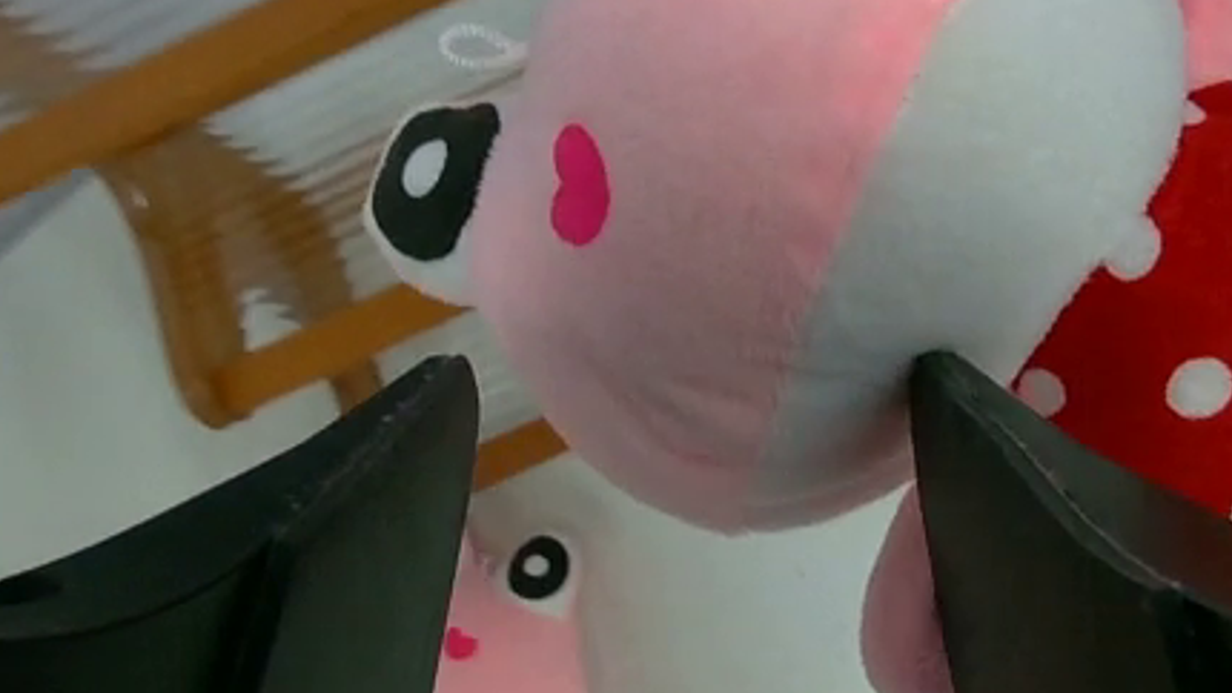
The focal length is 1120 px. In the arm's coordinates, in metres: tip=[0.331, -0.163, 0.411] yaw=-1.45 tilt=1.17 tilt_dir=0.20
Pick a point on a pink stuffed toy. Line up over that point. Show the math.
Pink stuffed toy: at (881, 93)
Where the gripper would land: (689, 383)
Gap right in the image ≈ 0.027 m
Gap up in the image ≈ 0.028 m
Image right, in the arm's axes = (cos(yaw), sin(yaw)) = (cos(-1.45), sin(-1.45)) = (0.121, -0.993)
Image up, in the arm's axes = (-sin(yaw), cos(yaw)) = (0.993, 0.121)
Move = gap right × image right + gap up × image up = 0.027 × (0.121, -0.993) + 0.028 × (0.993, 0.121) = (0.031, -0.023) m
Goal = tip + move = (0.331, -0.163) + (0.031, -0.023) = (0.362, -0.186) m
Distance to move = √(0.031² + (-0.023)²) = 0.039 m
Lined up before moving (within 0.02 m)? 0.039 ≥ 0.02, so no
